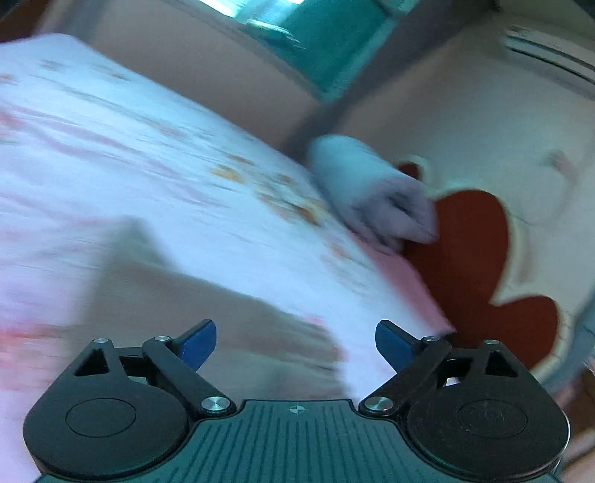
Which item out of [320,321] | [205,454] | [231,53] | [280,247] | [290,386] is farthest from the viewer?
[231,53]

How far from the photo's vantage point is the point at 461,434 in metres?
0.045

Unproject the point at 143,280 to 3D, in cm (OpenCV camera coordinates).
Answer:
(-15.5, 2.3, 25.1)

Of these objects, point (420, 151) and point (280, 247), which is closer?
point (280, 247)

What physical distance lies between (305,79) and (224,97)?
0.530 m

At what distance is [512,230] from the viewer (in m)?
0.953

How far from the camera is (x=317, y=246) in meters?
0.697

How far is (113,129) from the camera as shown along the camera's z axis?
1.364 feet

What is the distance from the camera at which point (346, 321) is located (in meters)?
0.506

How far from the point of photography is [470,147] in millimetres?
1237

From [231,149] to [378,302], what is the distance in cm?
63.8

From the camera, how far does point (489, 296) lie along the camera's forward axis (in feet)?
3.154

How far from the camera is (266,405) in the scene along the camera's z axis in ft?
0.207

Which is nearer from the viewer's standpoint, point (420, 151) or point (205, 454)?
point (205, 454)

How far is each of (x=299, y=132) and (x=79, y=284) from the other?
1767mm

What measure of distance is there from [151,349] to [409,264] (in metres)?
1.321

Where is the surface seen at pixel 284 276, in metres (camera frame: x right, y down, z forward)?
(-0.022, 0.032, 0.477)

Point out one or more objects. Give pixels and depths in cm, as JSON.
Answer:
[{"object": "rolled grey blanket", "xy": [376, 193], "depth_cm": 96.0}, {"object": "brown pants", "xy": [193, 301], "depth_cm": 28.6}, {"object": "bed sheet", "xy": [156, 149], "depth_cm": 48.7}, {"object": "red headboard", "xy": [469, 253], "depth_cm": 108.5}]
